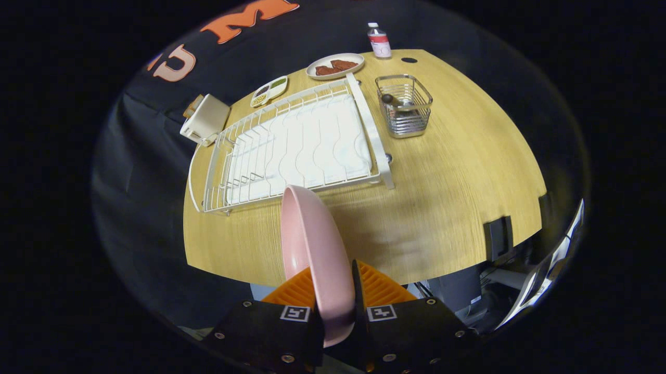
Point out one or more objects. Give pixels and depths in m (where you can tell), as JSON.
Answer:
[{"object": "pink plate", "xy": [312, 249], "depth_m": 0.091}, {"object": "wire basket", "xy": [405, 105]}, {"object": "wooden worktop", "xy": [447, 182], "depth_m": 0.236}, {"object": "white wire dish rack", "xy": [291, 145]}]

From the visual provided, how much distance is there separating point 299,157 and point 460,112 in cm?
36.9

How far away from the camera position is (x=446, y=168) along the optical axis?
242 millimetres

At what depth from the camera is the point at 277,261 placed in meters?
0.298

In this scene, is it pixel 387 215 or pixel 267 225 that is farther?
pixel 267 225

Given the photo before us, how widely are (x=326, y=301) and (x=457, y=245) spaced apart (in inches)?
9.26

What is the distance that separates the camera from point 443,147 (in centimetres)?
25.1

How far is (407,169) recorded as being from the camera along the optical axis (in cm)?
26.3

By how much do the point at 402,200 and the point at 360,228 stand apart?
0.083 metres

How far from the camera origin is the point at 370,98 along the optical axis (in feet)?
1.093

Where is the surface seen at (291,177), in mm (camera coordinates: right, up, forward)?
(-91, 37, 327)

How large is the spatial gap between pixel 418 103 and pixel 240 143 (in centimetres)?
45.9

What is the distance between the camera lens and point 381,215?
0.259 metres

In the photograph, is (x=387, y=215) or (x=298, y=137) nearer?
(x=387, y=215)

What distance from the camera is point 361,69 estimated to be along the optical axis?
0.378m

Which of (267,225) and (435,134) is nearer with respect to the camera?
(435,134)

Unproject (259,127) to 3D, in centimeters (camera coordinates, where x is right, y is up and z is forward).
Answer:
(-21.5, 21.1, 40.4)

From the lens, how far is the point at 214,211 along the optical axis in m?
0.302
